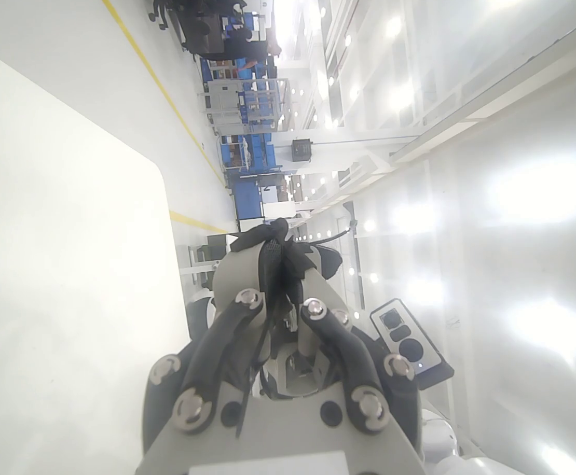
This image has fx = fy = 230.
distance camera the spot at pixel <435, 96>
21.4 ft.

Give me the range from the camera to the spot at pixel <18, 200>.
Its depth is about 0.9 ft.

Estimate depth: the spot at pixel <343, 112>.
Roughly 28.8 ft from the viewpoint.

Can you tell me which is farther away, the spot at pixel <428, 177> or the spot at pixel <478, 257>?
The more distant is the spot at pixel <428, 177>.

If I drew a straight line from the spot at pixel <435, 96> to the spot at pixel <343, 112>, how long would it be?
Around 10.1 ft, point to point.

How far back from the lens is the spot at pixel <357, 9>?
That's 25.3 ft.

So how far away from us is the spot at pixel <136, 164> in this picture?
Around 1.8 ft.

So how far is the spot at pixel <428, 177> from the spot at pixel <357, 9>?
I get 18.9 ft.

